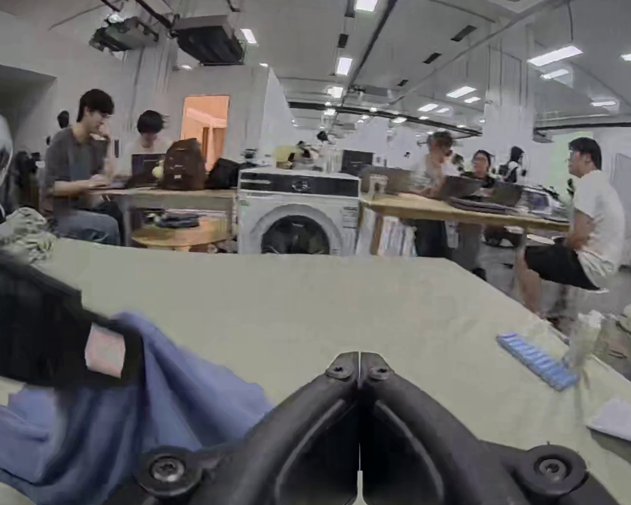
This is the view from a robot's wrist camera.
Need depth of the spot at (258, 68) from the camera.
531 centimetres from the camera.
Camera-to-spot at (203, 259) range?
The depth is 90 centimetres.
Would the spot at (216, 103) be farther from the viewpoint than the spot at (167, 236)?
Yes.
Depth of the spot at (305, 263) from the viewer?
About 91 centimetres.
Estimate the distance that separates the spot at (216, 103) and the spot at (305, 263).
About 612 centimetres apart.
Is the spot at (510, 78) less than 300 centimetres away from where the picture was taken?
No.
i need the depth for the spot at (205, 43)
I'd estimate 407 centimetres.
